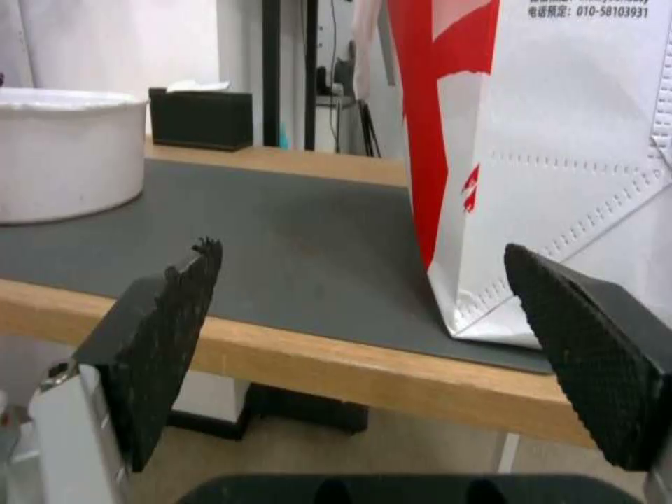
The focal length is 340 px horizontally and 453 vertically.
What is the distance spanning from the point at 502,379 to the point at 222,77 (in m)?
0.86

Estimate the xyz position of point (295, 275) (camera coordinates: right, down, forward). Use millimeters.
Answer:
(-41, 17, 328)

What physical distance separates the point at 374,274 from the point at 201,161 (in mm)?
481

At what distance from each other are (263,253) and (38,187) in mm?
242

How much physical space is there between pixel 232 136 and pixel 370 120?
7.214ft

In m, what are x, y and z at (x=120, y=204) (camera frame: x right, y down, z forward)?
(-0.283, -0.046, 0.435)

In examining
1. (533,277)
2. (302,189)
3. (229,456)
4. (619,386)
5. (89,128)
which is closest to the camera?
(619,386)

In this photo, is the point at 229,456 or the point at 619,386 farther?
the point at 229,456

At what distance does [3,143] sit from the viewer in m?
0.32

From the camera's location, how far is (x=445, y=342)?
26.0 centimetres

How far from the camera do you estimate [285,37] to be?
1234 millimetres

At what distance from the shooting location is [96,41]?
33.88 inches

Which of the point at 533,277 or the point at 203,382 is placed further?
the point at 203,382

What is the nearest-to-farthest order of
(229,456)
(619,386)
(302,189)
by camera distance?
(619,386), (302,189), (229,456)

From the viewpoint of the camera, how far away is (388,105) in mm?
2864

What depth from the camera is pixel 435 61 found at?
9.20 inches

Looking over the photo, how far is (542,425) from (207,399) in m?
1.25

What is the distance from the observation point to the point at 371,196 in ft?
1.82

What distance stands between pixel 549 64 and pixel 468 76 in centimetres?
4.6

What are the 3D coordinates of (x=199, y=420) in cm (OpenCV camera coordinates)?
(-52.3, 47.3, 126.5)

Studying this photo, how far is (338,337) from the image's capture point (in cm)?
25.9

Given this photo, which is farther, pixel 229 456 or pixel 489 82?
pixel 229 456

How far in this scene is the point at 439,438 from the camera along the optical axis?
1.29 metres
